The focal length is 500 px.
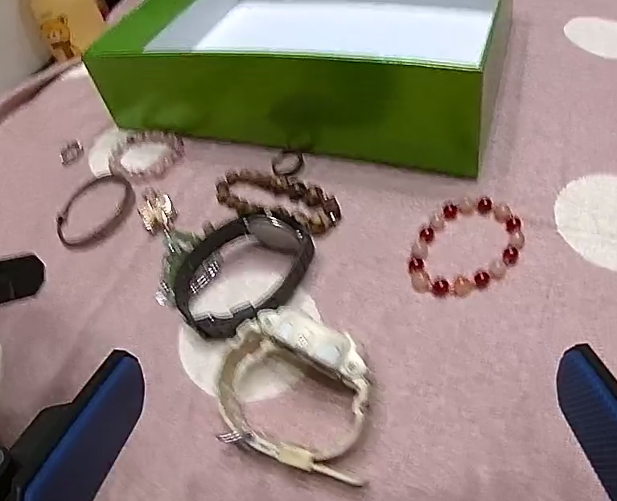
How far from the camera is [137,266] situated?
10.90 inches

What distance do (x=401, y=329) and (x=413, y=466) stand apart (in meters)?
0.06

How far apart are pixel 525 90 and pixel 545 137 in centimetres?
5.0

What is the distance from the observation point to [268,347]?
22.7cm

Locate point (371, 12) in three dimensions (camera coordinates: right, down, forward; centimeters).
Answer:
(5.3, -20.9, 39.8)

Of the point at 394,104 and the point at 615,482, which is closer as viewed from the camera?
the point at 615,482

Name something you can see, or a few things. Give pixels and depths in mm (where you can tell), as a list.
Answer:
- red bead bracelet [466,245]
- black watch [244,276]: 258 mm
- empty green box [296,91]: 261 mm
- cream watch [292,384]: 216 mm

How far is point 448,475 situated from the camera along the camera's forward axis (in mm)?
177

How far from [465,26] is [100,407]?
14.99 inches

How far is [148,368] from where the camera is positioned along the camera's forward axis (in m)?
0.23

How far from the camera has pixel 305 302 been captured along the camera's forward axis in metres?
0.24

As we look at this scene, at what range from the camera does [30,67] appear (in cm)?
48.2

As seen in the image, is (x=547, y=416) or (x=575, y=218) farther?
(x=575, y=218)

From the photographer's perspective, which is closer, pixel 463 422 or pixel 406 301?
pixel 463 422

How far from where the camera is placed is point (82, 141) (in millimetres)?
370

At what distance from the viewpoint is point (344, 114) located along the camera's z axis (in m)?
0.26

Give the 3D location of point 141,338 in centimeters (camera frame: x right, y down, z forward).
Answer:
(-8.7, 4.6, 24.6)

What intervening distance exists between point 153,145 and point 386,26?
8.36 inches
